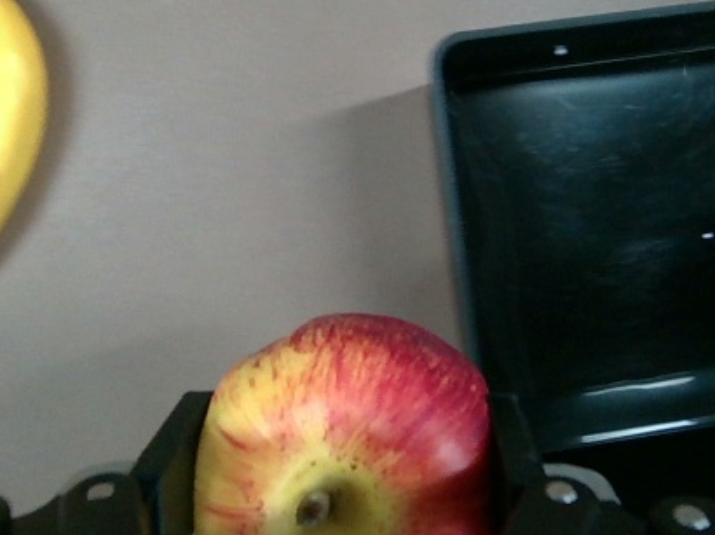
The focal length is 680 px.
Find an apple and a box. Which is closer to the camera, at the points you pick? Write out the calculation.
Apple: at (344, 453), depth ≈ 13.0 cm
Box: at (693, 192), depth ≈ 38.7 cm
Compare the depths: 13.0 < 38.7
Answer: apple
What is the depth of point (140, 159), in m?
0.373
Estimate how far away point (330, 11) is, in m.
0.373
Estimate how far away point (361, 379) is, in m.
0.135
